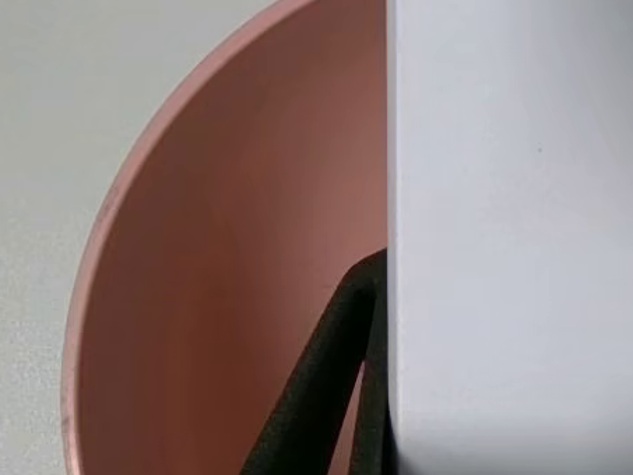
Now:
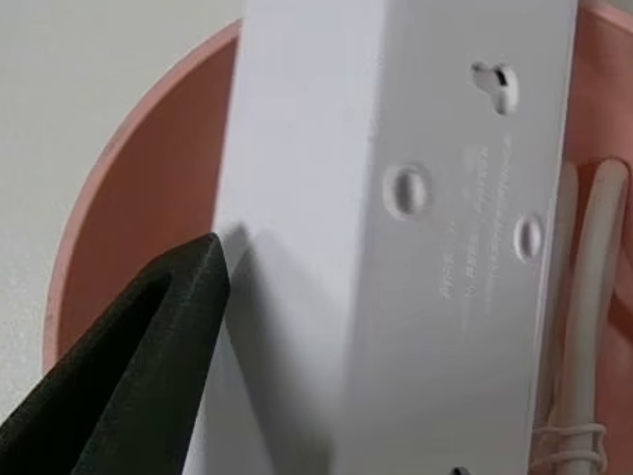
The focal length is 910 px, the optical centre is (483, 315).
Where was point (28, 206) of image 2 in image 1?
[94, 179]
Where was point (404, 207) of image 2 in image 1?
moved
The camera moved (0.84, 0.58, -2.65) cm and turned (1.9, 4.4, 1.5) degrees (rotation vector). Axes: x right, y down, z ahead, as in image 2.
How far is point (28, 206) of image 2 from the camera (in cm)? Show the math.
In image 1: (94, 179)
Lens distortion: small
Corrected for the turn = (94, 179) rotated by (-1.9, -4.4, -1.5) degrees = (7, 217)
Shift in x = 7 - 28 = -21 px
Pixels from centre = 7 - 483 = -476 px
Depth = (focal length * move right - pixels from centre * move ahead) / shift = (910 * 0.84 - (-476) * (-2.65)) / (-21) = (764.4 - 1261.4) / (-21) = -497 / (-21) = 23.7 cm
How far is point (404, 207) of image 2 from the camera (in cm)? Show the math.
In image 1: it moved, so can't triangulate
Depth: about 12.8 cm
